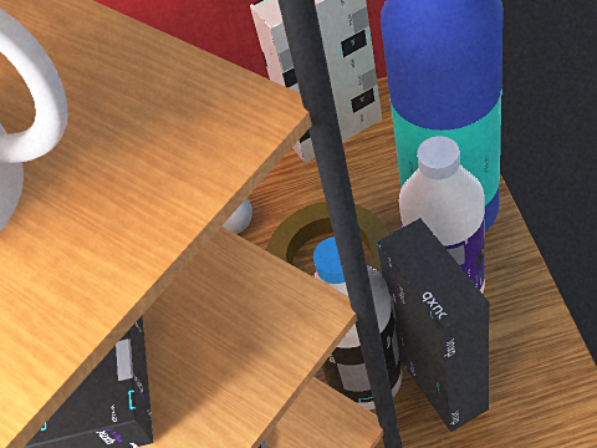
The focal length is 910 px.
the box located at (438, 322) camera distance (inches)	23.2
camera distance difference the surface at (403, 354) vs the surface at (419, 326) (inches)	3.9
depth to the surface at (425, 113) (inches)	27.3
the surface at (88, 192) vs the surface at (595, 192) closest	surface at (88, 192)
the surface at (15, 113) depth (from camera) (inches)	14.3
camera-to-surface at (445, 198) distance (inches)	26.5
